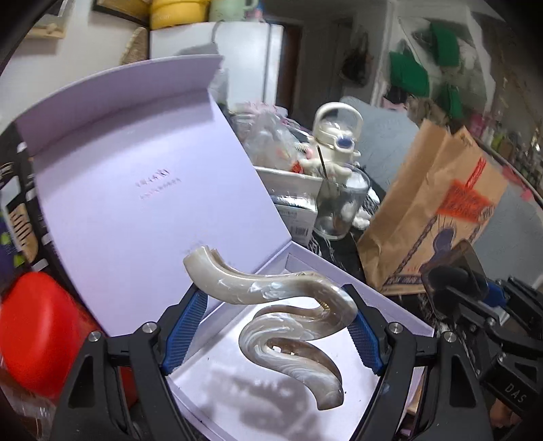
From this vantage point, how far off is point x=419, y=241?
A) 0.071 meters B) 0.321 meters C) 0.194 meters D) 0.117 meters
C)
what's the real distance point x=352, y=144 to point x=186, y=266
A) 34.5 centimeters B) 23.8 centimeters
A)
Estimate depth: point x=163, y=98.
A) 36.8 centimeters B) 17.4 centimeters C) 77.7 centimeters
B)
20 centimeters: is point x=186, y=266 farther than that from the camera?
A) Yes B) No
B)
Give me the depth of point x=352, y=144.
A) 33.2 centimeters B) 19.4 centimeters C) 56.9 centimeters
A)
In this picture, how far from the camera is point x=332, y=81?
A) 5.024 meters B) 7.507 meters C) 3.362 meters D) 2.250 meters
D)
